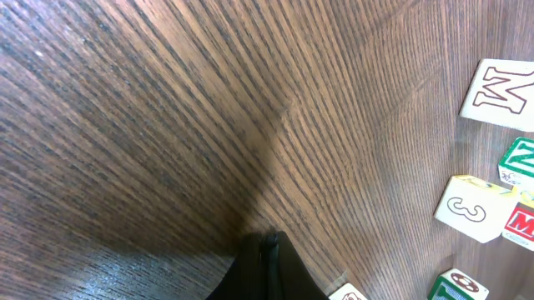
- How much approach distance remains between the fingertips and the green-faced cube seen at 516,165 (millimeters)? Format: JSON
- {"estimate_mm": 110}
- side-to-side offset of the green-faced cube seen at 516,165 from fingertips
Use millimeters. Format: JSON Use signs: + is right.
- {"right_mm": 192}
